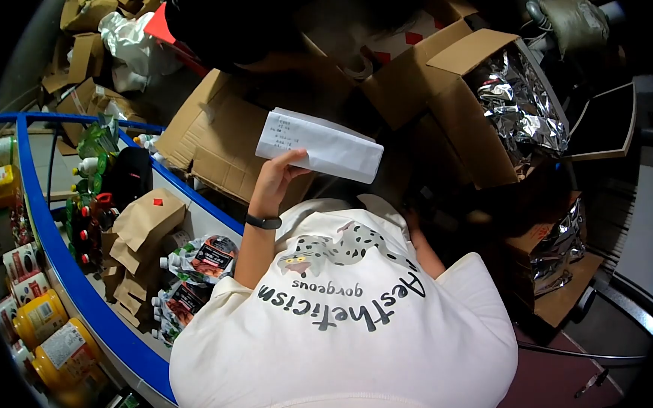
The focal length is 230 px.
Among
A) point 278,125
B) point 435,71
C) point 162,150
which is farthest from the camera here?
point 162,150

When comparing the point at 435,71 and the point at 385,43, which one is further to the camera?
the point at 385,43

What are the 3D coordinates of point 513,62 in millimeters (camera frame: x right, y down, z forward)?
(536, -408, 394)

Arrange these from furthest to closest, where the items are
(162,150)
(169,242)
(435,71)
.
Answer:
(162,150) > (435,71) > (169,242)

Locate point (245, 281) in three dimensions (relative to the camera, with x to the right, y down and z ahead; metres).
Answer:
(-0.149, 0.142, 0.389)

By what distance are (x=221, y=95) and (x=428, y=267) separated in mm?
921

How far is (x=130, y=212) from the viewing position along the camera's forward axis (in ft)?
1.668

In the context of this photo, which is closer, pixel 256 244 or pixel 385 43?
pixel 256 244

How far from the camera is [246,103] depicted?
764 mm

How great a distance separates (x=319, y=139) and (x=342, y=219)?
0.142 metres

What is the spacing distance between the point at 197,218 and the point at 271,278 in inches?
22.18

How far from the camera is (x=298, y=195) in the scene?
2.421ft

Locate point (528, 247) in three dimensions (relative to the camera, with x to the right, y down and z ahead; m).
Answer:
(0.637, 0.138, 0.505)

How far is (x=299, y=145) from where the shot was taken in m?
0.386

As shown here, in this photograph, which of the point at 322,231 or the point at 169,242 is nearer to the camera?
the point at 322,231

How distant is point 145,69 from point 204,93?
2.262 ft

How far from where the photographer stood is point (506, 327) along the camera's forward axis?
18.2 centimetres

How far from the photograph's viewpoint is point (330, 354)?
171 millimetres

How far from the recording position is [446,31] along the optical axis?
2.052 feet

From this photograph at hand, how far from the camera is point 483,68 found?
47.2cm

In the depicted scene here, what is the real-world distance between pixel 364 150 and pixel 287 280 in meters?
0.250

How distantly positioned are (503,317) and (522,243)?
541 mm

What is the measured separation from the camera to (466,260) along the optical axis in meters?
0.340
